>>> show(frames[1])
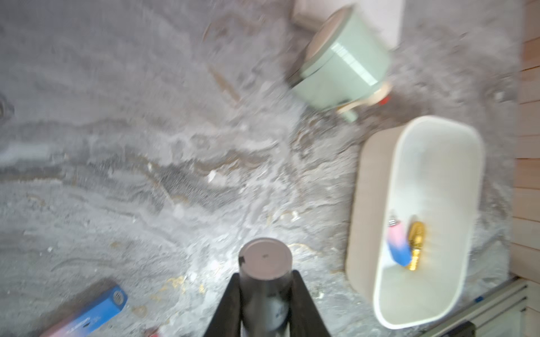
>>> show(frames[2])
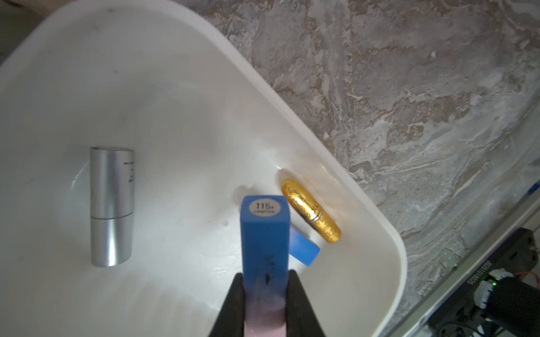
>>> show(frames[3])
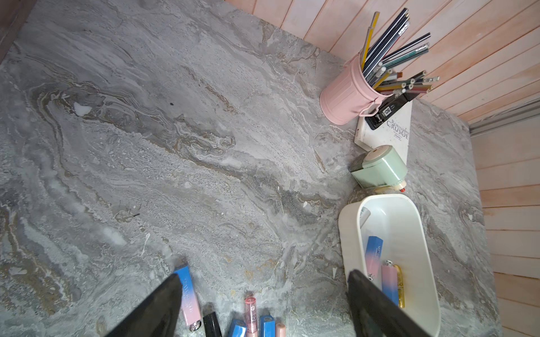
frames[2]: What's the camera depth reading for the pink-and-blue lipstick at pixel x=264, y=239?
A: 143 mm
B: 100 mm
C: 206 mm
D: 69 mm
D
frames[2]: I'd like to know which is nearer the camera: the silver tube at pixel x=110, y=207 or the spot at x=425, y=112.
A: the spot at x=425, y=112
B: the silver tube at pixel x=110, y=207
B
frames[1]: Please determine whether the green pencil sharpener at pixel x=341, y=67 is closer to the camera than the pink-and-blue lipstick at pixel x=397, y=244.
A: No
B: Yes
B
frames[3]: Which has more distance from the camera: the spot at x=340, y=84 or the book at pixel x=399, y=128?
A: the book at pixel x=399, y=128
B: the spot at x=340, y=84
A
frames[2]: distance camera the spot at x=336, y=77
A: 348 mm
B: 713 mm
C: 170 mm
C
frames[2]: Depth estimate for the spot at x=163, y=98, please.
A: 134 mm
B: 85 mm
A
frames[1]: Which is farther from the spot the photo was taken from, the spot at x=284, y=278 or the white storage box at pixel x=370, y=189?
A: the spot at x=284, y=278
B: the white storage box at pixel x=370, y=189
B
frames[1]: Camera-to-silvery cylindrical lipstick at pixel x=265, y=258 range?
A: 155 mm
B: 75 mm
B
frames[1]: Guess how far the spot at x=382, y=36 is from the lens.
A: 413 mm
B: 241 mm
B
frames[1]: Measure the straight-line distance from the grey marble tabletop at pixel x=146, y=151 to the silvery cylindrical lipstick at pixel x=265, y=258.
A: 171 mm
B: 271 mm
A
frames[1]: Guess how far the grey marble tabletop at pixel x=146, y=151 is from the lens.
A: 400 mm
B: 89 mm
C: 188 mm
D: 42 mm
C
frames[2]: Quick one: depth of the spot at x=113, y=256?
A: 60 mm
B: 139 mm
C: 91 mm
B
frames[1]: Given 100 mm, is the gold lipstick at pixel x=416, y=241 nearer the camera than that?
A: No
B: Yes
A
